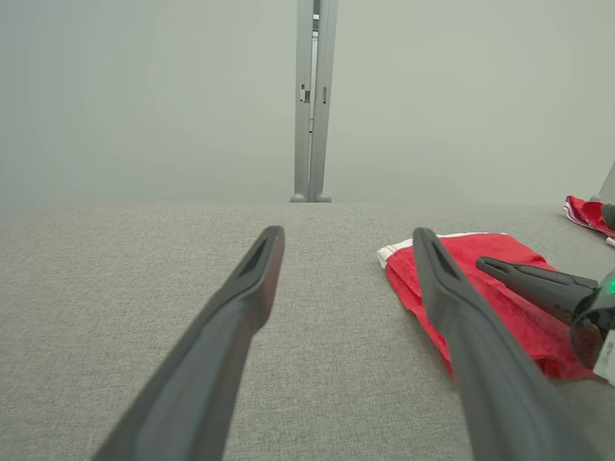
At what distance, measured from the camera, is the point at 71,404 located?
0.690 feet

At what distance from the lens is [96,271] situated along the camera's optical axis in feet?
1.051

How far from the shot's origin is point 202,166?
0.755 m

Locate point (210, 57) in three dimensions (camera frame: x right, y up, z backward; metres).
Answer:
(-0.197, 0.354, -0.638)

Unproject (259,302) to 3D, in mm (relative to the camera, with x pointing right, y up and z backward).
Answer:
(-12, -18, -82)

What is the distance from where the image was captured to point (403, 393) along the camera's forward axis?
217 millimetres

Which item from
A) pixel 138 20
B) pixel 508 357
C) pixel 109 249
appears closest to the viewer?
pixel 508 357

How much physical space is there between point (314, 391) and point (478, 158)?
826 millimetres

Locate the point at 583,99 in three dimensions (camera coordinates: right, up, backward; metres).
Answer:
(0.761, 0.362, -0.759)

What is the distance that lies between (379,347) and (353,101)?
0.612 meters

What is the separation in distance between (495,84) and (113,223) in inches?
33.60

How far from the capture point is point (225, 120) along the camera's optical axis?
0.706 metres

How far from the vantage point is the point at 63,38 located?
1.951 ft

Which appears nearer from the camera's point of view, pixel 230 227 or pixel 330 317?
pixel 330 317

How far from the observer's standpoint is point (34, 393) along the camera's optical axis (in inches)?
8.49

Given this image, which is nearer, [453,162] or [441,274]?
[441,274]

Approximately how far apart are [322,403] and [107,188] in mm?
753

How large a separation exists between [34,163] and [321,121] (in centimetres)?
63.8

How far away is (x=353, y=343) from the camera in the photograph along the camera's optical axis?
25.0cm

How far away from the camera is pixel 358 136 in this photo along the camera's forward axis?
0.756 m

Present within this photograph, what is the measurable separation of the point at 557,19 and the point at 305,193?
74.5cm

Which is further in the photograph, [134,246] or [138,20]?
[138,20]

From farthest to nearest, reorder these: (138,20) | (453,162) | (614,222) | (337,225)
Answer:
1. (453,162)
2. (138,20)
3. (337,225)
4. (614,222)
